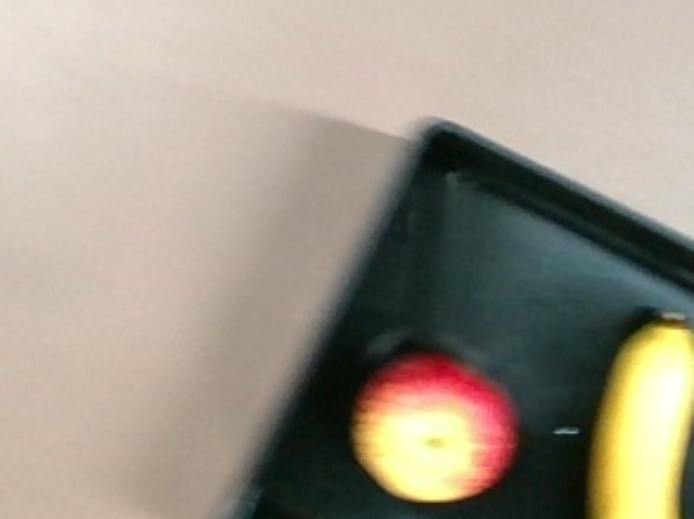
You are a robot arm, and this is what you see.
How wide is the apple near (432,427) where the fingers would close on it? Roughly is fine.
80 mm
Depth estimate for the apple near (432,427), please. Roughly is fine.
454 mm
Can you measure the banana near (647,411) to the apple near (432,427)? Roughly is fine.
119 mm
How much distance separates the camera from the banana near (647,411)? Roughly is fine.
478 mm
